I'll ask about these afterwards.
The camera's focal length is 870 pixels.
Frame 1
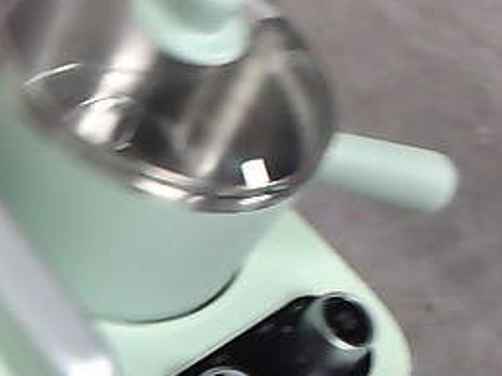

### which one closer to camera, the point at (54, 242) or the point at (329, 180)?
the point at (54, 242)

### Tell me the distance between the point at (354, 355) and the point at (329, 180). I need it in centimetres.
8.4 centimeters

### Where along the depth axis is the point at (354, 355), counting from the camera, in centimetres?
40.8 centimeters

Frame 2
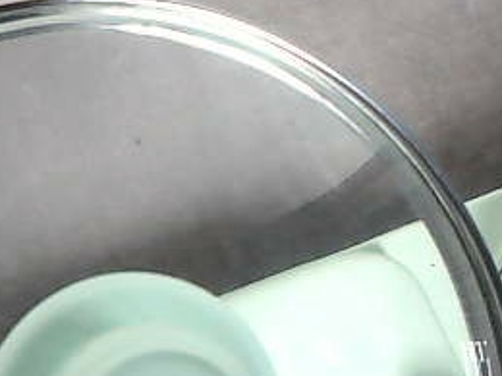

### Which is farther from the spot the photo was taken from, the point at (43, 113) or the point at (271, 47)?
the point at (43, 113)

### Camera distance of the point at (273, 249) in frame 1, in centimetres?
45.4 centimeters

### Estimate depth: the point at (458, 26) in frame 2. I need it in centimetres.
46.5 centimeters

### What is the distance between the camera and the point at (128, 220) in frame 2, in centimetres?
40.0 centimeters

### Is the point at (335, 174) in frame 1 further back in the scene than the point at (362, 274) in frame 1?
no

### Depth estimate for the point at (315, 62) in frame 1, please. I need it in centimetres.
41.9 centimeters

